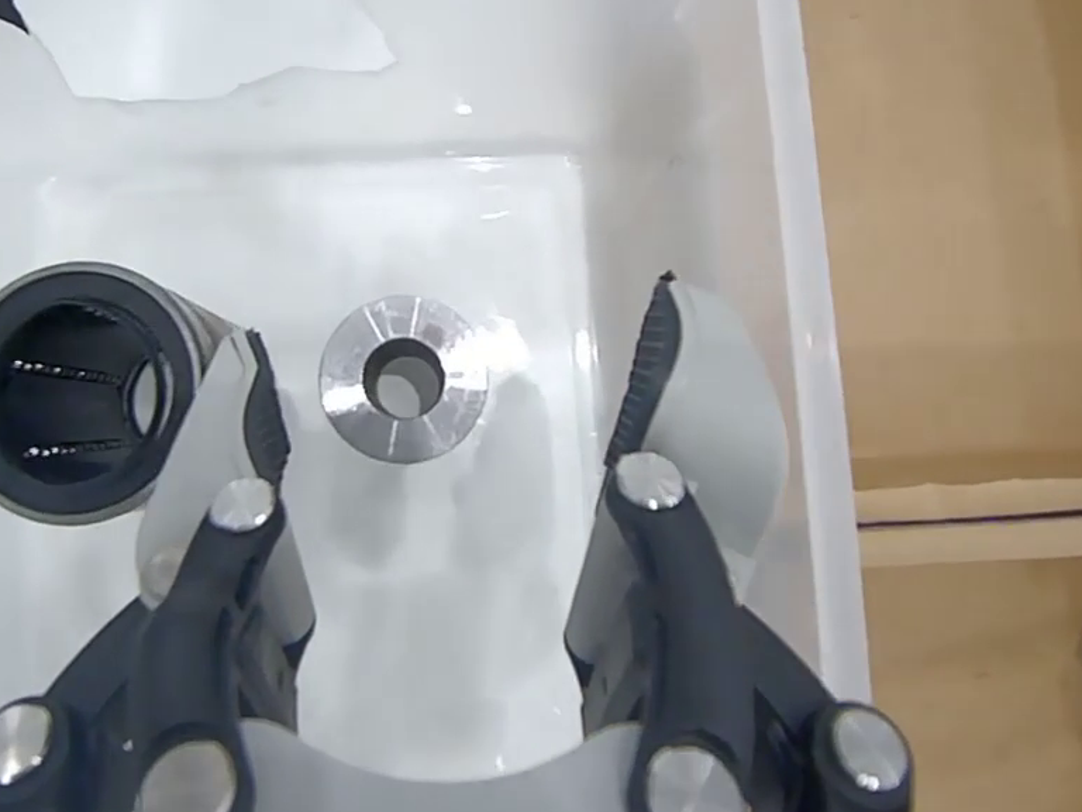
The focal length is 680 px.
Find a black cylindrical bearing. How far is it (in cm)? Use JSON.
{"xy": [65, 402], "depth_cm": 15.2}
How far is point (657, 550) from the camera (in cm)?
8.0
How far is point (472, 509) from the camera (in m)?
0.201
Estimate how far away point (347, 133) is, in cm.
20.2
